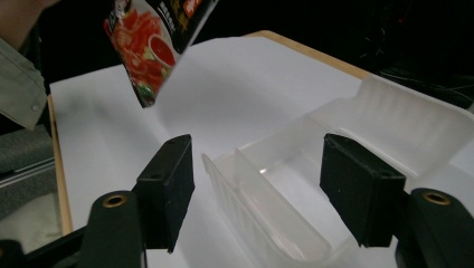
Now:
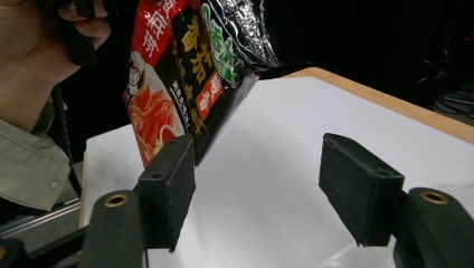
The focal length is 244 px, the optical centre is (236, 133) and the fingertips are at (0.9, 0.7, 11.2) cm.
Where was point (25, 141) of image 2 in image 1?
[16, 59]
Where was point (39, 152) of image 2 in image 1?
[27, 72]
